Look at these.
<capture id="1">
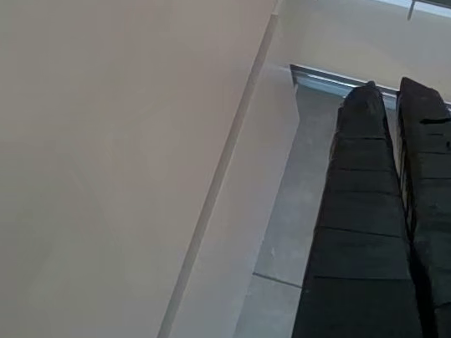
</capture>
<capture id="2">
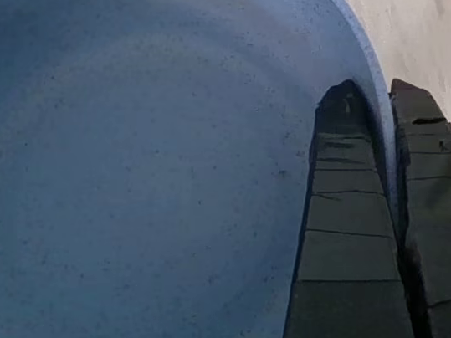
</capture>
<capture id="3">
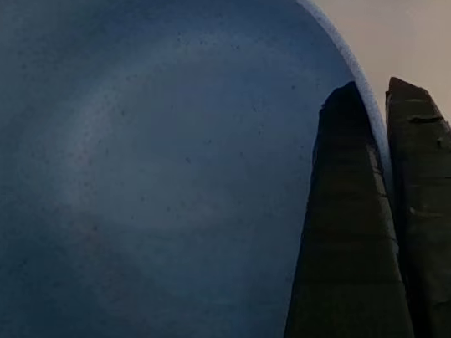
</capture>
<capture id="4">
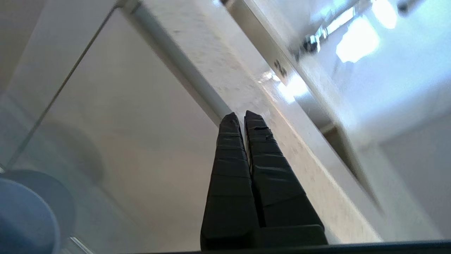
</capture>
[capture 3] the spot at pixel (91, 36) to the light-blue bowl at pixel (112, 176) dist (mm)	41
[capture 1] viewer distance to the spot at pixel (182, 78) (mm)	333
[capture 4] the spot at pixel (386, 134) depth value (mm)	766
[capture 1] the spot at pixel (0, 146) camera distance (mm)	198
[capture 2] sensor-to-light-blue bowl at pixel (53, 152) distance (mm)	164
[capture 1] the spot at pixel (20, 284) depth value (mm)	232
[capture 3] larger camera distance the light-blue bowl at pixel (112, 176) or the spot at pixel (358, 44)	spot at pixel (358, 44)
